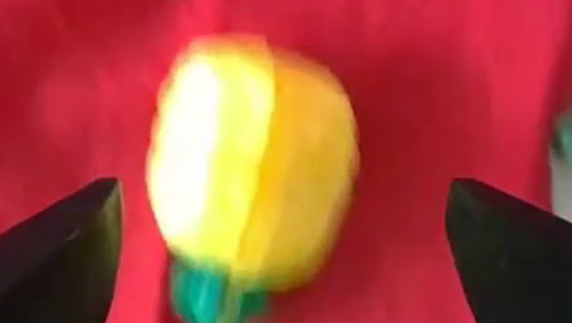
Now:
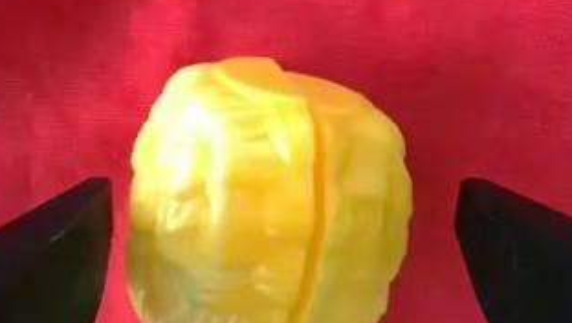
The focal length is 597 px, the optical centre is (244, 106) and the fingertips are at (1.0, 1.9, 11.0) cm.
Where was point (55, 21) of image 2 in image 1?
[121, 9]
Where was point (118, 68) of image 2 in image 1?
[162, 43]
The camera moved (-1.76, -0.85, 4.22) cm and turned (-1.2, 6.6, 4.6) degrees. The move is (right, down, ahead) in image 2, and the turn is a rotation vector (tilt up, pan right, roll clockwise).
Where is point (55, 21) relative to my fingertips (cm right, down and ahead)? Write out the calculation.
Same point in image 1: (121, 9)
Lens distortion: small
Without the rotation = (121, 9) rotated by (1.2, -6.6, -4.6) degrees = (38, 6)
Disparity in x = 38 - 55 = -17 px
Pixels from centre = 38 - 244 = -206 px
Depth = (focal length · move right - pixels from centre · move ahead) / disparity = (597 · (-1.76) - (-206) · 4.22) / (-17) = (-1050.72 - (-869.32)) / (-17) = -181.4 / (-17) = 10.7 cm
Right of the camera = (x - centre x) · depth / focal length = (55 - 244) · 10.7 / 597 = -3.4 cm
Down from the camera = (y - centre y) · depth / focal length = (21 - 106) · 10.7 / 597 = -1.5 cm
From the fingertips = (right, down, depth) - fingertips = (-3.4, -1.5, 10.7) - (1.0, 1.9, 11.0) = (-4.4, -3.4, -0.3) cm
Between the fingers? no
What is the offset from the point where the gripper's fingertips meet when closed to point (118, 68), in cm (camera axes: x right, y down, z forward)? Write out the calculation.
Same point in image 1: (162, 43)
Lens distortion: small
Without the rotation = (162, 43) rotated by (1.2, -6.6, -4.6) degrees = (85, 38)
Disparity in x = 85 - 118 = -33 px
Pixels from centre = 85 - 244 = -159 px
Depth = (focal length · move right - pixels from centre · move ahead) / disparity = (597 · (-1.76) - (-159) · 4.22) / (-33) = (-1050.72 - (-670.98)) / (-33) = -379.74 / (-33) = 11.5 cm
Right of the camera = (x - centre x) · depth / focal length = (118 - 244) · 11.5 / 597 = -2.4 cm
Down from the camera = (y - centre y) · depth / focal length = (68 - 106) · 11.5 / 597 = -0.7 cm
From the fingertips = (right, down, depth) - fingertips = (-2.4, -0.7, 11.5) - (1.0, 1.9, 11.0) = (-3.4, -2.6, 0.5) cm
Between the fingers? no
